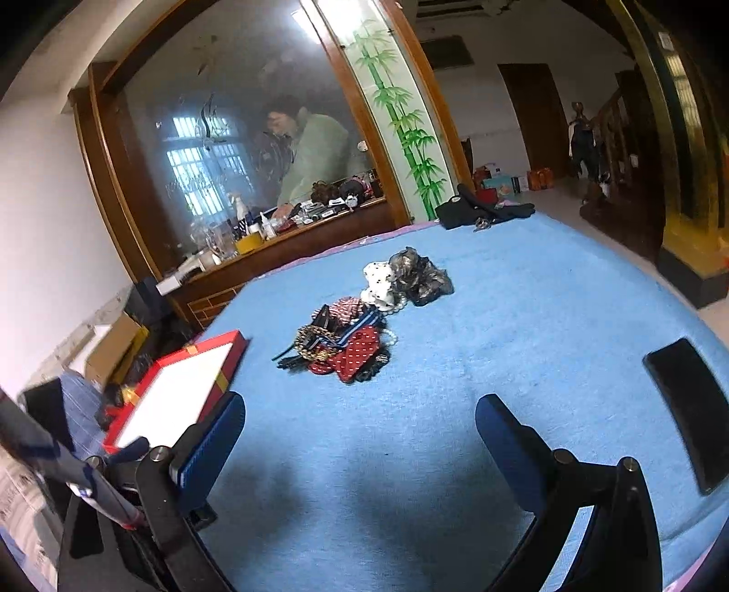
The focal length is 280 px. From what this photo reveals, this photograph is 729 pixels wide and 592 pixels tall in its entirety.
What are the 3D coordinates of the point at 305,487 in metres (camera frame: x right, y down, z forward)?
(-0.050, 0.158, 0.219)

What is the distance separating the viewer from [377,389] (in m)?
0.301

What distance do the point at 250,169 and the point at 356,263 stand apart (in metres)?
0.752

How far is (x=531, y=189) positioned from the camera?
3275 millimetres

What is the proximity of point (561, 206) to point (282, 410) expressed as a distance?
346.7cm

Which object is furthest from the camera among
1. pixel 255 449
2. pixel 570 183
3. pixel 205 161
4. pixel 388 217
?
pixel 570 183

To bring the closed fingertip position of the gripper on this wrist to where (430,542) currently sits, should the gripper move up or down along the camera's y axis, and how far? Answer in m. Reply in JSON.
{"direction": "down", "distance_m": 0.123}

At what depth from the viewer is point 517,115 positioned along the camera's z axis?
2918 millimetres

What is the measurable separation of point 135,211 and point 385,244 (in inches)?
52.98

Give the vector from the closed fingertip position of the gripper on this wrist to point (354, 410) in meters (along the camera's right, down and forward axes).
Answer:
(-0.007, 0.065, 0.157)

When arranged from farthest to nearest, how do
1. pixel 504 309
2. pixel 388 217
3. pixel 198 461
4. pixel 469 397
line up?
1. pixel 388 217
2. pixel 504 309
3. pixel 469 397
4. pixel 198 461

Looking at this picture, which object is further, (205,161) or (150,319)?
(150,319)

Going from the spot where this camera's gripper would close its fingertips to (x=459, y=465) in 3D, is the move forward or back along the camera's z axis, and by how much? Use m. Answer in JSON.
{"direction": "forward", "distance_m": 0.061}

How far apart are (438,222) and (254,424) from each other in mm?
666

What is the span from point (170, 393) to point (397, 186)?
2.874 feet

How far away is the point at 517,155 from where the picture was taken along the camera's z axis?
326.2 centimetres

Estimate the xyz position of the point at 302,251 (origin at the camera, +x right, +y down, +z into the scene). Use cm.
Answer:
(-20.6, -23.0, 98.0)

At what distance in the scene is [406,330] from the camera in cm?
37.5

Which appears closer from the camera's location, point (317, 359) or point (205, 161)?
point (317, 359)

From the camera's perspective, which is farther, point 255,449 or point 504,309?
point 504,309

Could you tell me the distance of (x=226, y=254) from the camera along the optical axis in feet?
3.405

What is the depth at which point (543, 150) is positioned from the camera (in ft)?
10.142

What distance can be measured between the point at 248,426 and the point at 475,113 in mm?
4524

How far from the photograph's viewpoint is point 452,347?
313 millimetres

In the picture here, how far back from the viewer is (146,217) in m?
1.115

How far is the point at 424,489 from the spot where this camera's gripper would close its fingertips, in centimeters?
12.5

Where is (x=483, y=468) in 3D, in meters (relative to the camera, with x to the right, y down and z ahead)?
(0.096, 0.120, 0.179)
